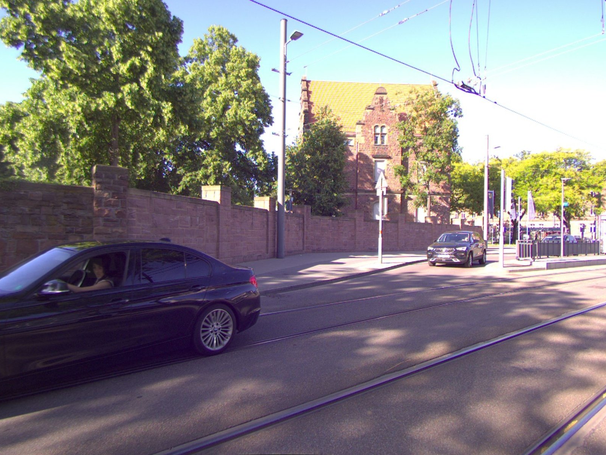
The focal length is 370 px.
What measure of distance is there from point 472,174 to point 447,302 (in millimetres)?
60233

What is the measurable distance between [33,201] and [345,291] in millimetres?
7380

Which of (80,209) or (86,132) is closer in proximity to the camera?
(80,209)

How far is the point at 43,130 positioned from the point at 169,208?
28.1 feet

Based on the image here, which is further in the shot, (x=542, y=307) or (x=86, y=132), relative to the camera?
(x=86, y=132)

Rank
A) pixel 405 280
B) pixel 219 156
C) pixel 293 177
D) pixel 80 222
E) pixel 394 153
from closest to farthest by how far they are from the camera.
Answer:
1. pixel 80 222
2. pixel 405 280
3. pixel 293 177
4. pixel 219 156
5. pixel 394 153

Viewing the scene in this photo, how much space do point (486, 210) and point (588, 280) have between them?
3339 centimetres

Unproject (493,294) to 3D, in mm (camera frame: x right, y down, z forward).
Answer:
(4751, 1610, 9584)

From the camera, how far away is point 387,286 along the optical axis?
1027 centimetres

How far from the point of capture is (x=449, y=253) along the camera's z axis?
55.4 ft

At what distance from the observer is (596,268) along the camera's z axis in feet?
55.3

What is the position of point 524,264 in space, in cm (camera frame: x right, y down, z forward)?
(967, 154, 1686)

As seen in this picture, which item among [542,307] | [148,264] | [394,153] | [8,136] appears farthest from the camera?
[394,153]

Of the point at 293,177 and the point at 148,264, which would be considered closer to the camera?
the point at 148,264

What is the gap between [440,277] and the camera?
12385mm

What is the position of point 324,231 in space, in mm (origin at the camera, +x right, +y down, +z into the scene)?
(1298, 223, 22688)

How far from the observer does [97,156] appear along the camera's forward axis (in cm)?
1881

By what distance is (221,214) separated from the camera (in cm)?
1288

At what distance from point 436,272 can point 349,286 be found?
5178 millimetres

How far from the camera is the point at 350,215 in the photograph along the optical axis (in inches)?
954

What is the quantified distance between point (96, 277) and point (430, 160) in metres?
42.0

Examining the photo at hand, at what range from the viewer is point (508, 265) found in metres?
16.1

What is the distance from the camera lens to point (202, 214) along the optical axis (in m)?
12.0
